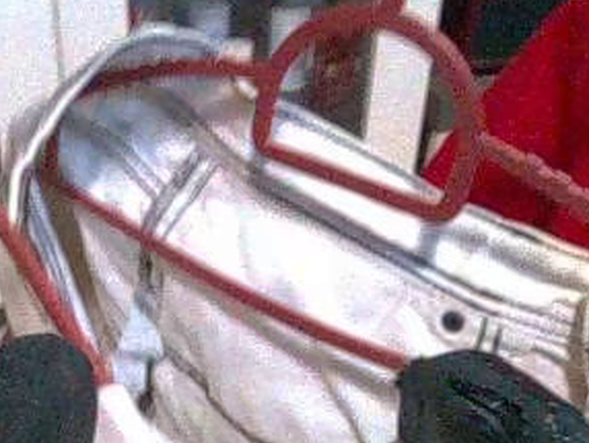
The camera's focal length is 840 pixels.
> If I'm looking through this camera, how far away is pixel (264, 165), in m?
Its depth is about 0.276 meters.
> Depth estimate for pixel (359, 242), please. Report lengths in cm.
It's about 26.2 centimeters away.
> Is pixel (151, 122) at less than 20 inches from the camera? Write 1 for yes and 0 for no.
1
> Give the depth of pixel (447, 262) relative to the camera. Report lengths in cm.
25.2 centimeters from the camera.
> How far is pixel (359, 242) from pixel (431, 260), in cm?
It comes to 2.3 centimeters.
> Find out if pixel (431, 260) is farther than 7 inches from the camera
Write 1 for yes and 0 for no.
1
